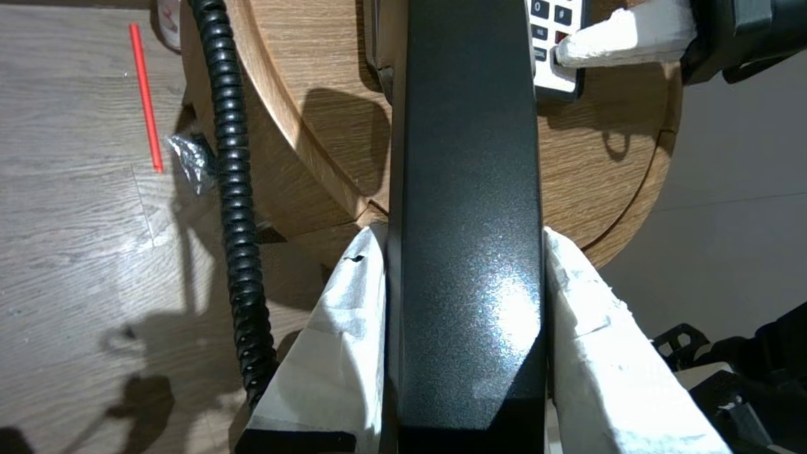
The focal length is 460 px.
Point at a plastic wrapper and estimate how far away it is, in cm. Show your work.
Pixel: (188, 143)
Edges: (183, 132), (211, 188)
Span in pixels = sqrt((211 - 183)^2 + (188 - 132)^2) = 63 px
Real span ≈ 11.5 cm
Depth = focal length * real span / span in pixels = 460 * 11.5 / 63 = 84.0 cm
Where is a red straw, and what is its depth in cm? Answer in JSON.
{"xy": [134, 27], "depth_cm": 82.4}
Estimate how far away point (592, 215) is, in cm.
35.6
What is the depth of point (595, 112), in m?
0.37
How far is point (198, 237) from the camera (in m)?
0.85
